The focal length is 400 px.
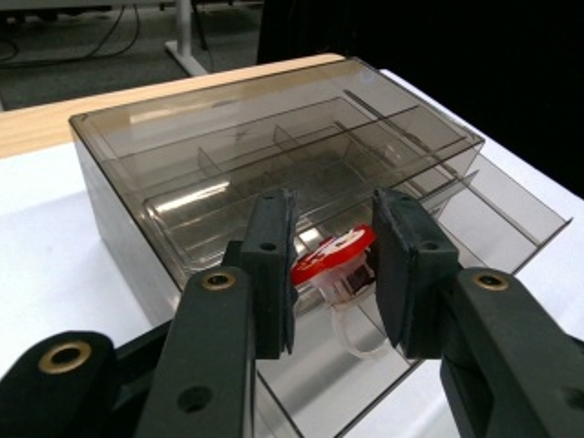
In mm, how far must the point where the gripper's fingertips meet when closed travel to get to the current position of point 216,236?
80

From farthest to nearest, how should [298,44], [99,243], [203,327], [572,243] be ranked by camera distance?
[298,44], [572,243], [99,243], [203,327]

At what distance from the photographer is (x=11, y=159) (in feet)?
1.084

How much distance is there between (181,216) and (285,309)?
111mm

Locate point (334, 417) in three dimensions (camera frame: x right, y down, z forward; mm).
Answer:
(25, 117, 232)

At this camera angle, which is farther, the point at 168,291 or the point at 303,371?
the point at 303,371

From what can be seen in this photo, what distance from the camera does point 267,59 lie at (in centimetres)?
144.5

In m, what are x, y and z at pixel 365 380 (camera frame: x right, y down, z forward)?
(0.047, 0.103, 0.250)

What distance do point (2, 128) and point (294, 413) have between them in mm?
369

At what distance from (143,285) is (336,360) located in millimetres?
129

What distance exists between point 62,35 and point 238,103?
6.323ft

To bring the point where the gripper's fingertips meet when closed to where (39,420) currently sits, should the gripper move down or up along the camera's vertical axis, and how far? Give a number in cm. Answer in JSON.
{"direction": "down", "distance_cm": 1.7}

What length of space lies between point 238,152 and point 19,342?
0.177 metres

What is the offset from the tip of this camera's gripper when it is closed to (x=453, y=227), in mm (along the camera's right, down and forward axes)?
(108, -1, 180)

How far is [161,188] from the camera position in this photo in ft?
0.624

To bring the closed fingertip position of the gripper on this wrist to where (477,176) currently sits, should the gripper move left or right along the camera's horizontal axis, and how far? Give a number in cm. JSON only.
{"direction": "right", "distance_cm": 12.0}

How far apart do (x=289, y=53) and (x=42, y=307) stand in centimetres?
128.7

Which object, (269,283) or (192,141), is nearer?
(269,283)

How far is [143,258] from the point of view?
19.2 centimetres

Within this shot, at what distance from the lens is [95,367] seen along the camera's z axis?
0.192 ft

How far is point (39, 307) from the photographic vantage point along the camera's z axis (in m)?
0.249

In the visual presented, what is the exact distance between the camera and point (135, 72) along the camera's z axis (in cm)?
167.5

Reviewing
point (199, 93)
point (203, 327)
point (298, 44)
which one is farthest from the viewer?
point (298, 44)

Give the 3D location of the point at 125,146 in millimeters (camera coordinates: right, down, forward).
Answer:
(-97, -42, 234)

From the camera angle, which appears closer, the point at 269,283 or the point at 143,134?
the point at 269,283

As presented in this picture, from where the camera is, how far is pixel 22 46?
1.661 metres

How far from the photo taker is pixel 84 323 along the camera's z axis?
9.73 inches
